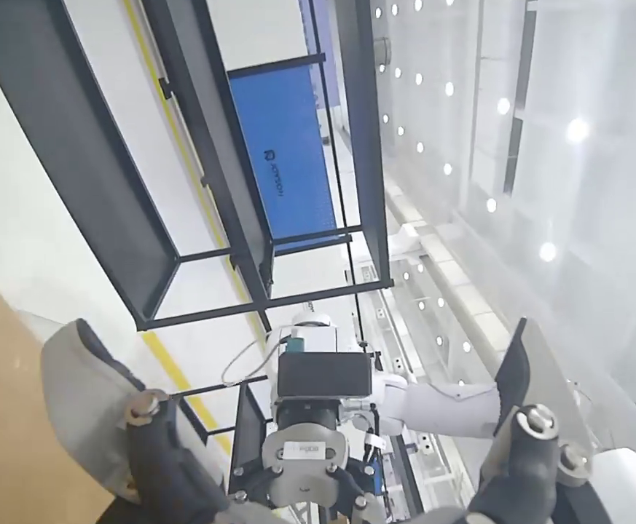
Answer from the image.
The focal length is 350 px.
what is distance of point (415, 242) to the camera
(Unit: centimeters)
I'd estimate 633.8cm.
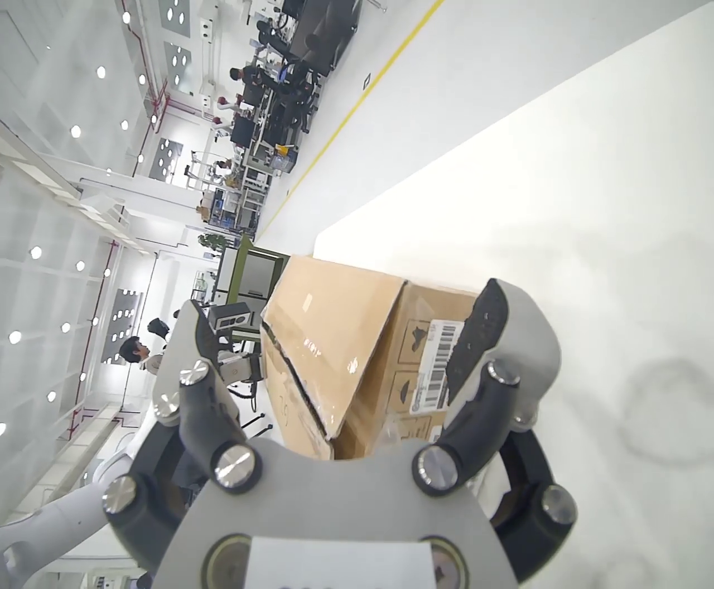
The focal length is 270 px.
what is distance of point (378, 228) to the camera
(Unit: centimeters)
I'd estimate 54.3cm.
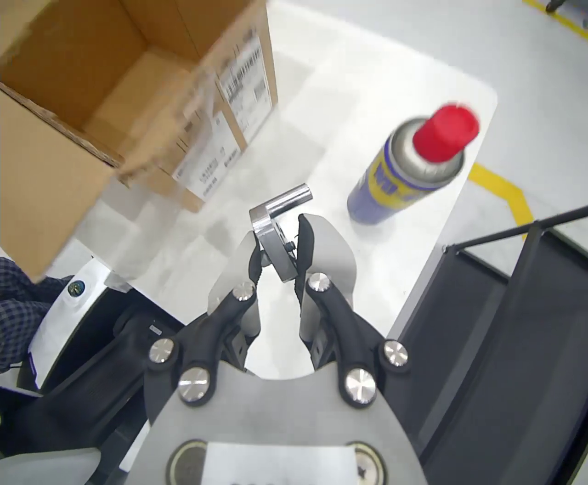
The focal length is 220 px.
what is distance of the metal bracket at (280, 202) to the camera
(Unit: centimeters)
I'd estimate 11.9cm.
